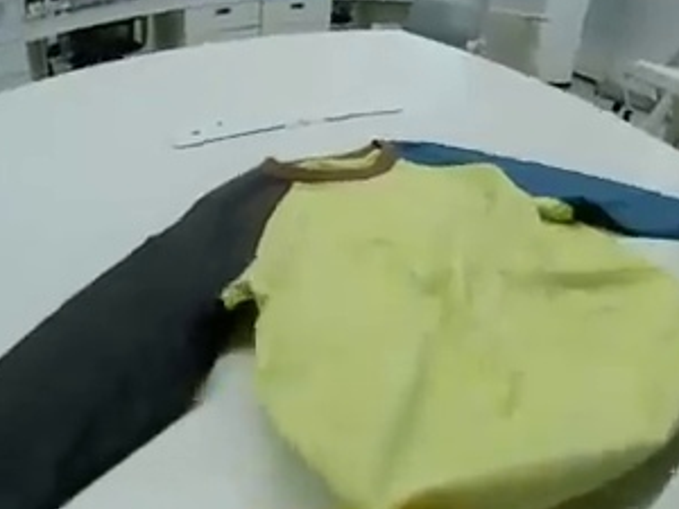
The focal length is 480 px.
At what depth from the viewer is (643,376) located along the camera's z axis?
0.711 feet

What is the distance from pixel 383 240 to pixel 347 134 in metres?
0.232

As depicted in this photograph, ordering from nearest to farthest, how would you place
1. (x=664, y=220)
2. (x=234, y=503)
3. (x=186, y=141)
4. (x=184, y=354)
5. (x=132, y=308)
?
1. (x=234, y=503)
2. (x=184, y=354)
3. (x=132, y=308)
4. (x=664, y=220)
5. (x=186, y=141)

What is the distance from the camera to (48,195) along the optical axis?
0.408 m

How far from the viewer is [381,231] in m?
0.349

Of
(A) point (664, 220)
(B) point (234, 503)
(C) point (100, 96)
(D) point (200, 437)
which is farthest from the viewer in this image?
(C) point (100, 96)

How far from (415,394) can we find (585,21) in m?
5.242

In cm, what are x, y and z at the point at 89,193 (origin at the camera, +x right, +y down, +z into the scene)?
(-23.7, -6.4, 40.9)

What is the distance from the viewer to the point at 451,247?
33.1 centimetres

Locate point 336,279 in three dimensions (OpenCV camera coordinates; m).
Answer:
(-0.002, 0.015, 0.283)

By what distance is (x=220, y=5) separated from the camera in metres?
2.113

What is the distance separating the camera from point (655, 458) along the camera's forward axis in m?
0.201

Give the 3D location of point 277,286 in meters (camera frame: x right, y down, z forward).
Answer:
(-0.037, 0.018, 0.280)

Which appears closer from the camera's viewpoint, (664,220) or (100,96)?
(664,220)

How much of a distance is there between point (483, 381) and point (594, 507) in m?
0.086

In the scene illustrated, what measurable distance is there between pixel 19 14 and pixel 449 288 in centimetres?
244.9

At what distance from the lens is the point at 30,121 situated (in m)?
0.616

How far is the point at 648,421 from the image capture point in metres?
0.184

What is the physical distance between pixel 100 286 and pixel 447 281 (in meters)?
0.231

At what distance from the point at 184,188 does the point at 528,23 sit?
3.823 meters

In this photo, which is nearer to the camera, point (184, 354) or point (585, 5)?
point (184, 354)

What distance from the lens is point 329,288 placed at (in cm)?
27.3

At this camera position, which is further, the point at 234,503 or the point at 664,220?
the point at 664,220
